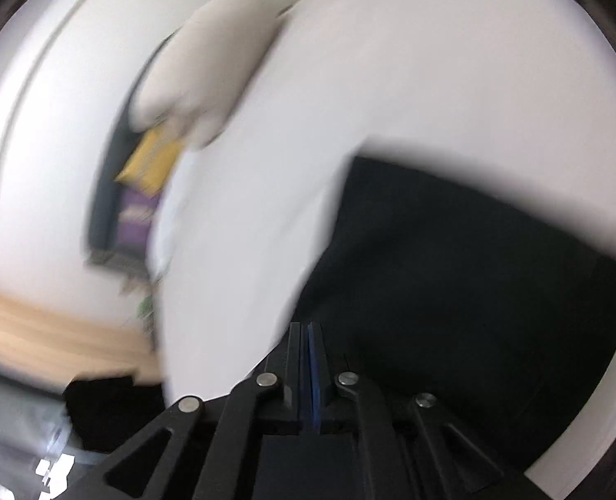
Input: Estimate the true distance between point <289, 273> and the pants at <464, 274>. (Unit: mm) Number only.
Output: 161
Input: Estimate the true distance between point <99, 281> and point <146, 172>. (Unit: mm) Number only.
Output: 997
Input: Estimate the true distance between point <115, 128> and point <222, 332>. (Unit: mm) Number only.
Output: 1654
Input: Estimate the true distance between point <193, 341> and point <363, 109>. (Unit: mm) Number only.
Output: 531
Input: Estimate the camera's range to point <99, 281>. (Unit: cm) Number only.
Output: 146.5
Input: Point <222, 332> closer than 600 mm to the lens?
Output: yes
